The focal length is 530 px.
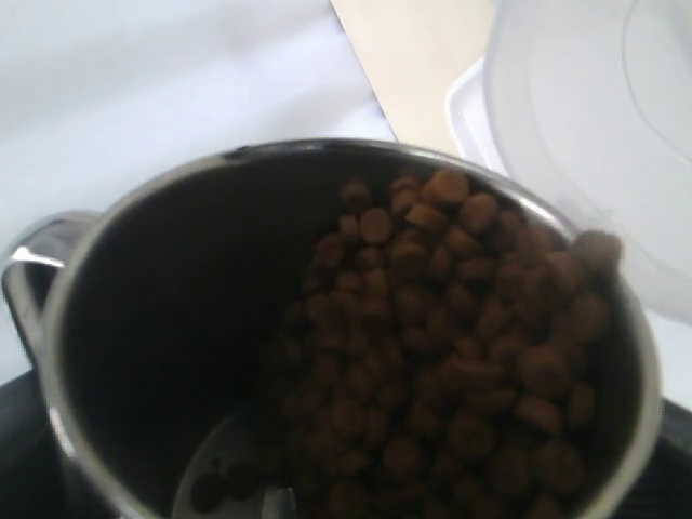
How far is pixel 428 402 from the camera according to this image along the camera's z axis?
82 millimetres

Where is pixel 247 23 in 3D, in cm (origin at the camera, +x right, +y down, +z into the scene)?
(-9.4, -20.7, 52.2)

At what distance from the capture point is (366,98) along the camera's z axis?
53.4cm

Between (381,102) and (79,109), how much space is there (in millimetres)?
276

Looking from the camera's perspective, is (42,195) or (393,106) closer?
(42,195)

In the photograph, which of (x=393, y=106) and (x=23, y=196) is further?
(x=393, y=106)

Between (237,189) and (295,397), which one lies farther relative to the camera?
(237,189)

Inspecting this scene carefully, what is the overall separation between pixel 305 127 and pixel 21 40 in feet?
0.851

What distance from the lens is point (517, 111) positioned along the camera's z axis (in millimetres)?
118

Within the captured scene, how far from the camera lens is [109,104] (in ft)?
1.574

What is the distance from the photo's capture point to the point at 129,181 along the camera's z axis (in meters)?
0.471

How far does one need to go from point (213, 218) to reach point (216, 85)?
0.433 m

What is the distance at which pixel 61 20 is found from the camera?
0.484 meters

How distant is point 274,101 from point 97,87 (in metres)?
0.156

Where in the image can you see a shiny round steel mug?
(162, 358)

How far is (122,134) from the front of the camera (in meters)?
0.477

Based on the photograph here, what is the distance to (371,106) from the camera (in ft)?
1.753

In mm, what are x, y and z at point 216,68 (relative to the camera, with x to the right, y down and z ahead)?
(-121, -158, 507)
